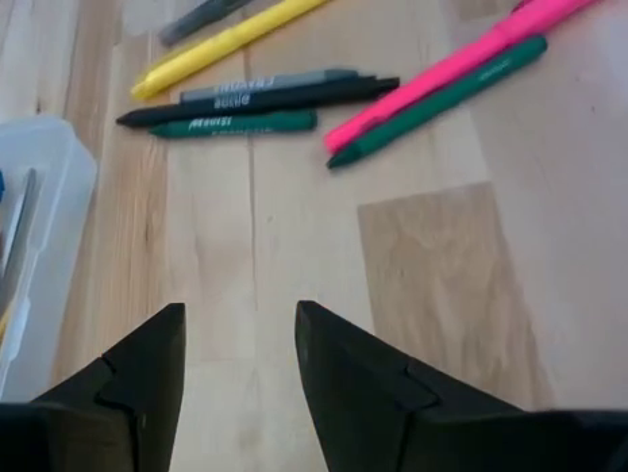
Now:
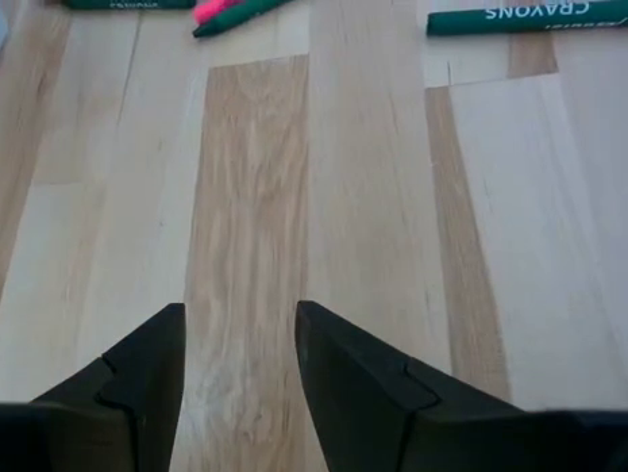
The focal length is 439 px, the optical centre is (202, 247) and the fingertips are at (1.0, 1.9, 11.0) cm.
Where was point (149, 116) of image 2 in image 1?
[293, 272]
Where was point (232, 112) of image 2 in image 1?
[405, 266]
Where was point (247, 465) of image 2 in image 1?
out of view
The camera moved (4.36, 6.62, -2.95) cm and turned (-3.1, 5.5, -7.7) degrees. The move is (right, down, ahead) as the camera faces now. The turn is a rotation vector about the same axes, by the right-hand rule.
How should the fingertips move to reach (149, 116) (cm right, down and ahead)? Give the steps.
In image 1: (293, 272)
Lens distortion: small
Corrected for the turn = (293, 272) rotated by (3.1, -5.5, 7.7) degrees = (247, 257)
Shift in y = 257 - 116 = 141 px
Pixels from centre = 257 - 247 = 10 px
Depth = (focal length * move down - pixels from centre * move ahead) / shift = (439 * 6.62 - 10 * (-2.95)) / 141 = (2906.18 - (-29.5)) / 141 = 2935.68 / 141 = 20.8 cm
Right of the camera = (x - centre x) * depth / focal length = (149 - 202) * 20.8 / 439 = -2.5 cm
Down from the camera = (y - centre y) * depth / focal length = (116 - 247) * 20.8 / 439 = -6.2 cm
From the fingertips = (right, down, depth) - fingertips = (-2.5, -6.2, 20.8) - (1.0, 1.9, 11.0) = (-3.5, -8.1, 9.8) cm
Between the fingers? no
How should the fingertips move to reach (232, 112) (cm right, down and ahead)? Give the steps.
In image 1: (405, 266)
Lens distortion: small
Corrected for the turn = (405, 266) rotated by (3.1, -5.5, 7.7) degrees = (353, 265)
Shift in y = 265 - 112 = 153 px
Pixels from centre = 265 - 247 = 18 px
Depth = (focal length * move down - pixels from centre * move ahead) / shift = (439 * 6.62 - 18 * (-2.95)) / 153 = (2906.18 - (-53.1)) / 153 = 2959.28 / 153 = 19.3 cm
Right of the camera = (x - centre x) * depth / focal length = (232 - 202) * 19.3 / 439 = 1.3 cm
Down from the camera = (y - centre y) * depth / focal length = (112 - 247) * 19.3 / 439 = -5.9 cm
From the fingertips = (right, down, depth) - fingertips = (1.3, -5.9, 19.3) - (1.0, 1.9, 11.0) = (0.3, -7.8, 8.3) cm
Between the fingers? no
